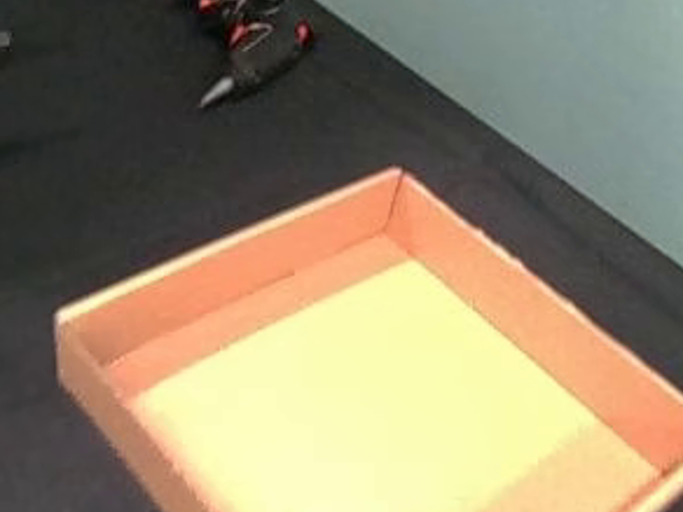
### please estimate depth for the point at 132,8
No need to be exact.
~63 cm.

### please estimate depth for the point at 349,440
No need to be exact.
~40 cm.

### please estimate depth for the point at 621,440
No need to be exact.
~43 cm.

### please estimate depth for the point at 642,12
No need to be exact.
~80 cm.

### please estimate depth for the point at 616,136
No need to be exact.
~86 cm.

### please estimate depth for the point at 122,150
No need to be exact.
~51 cm.

